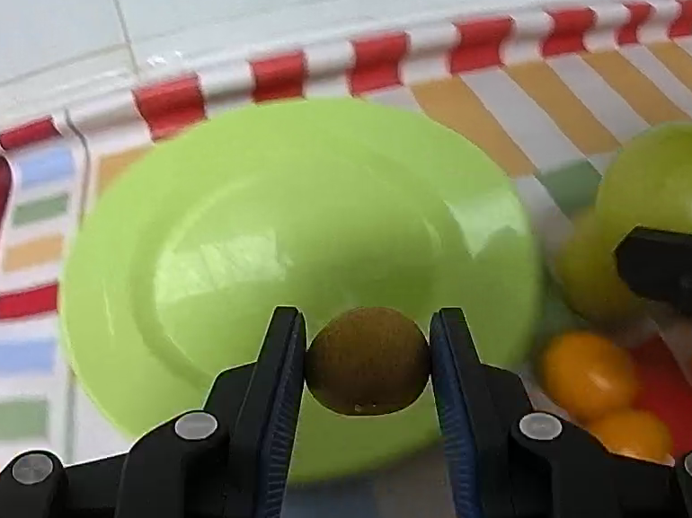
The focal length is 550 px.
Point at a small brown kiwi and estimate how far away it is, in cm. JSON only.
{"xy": [369, 371], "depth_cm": 10.9}
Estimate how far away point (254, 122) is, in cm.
31.5
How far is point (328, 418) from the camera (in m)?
0.189
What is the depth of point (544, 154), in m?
0.310
